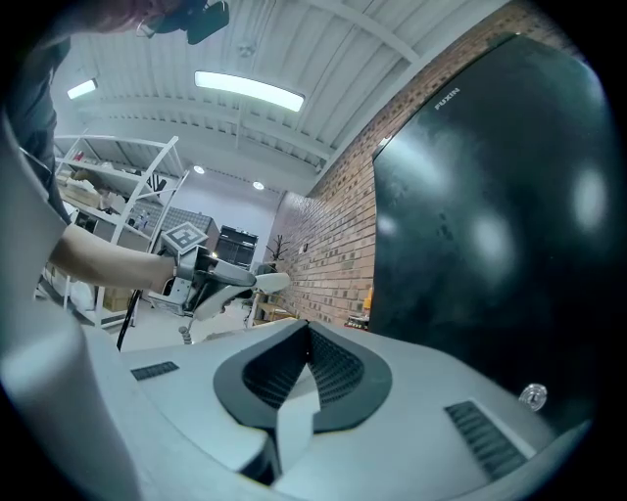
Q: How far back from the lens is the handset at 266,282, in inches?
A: Roughly 11.7 inches
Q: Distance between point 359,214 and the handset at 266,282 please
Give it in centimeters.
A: Roughly 83.4 centimeters
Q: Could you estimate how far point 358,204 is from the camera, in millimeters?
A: Roughly 1003 millimeters
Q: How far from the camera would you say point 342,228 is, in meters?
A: Roughly 1.117 meters
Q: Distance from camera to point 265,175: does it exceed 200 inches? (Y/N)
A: N
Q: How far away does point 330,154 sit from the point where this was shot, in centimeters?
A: Roughly 192.4 centimeters
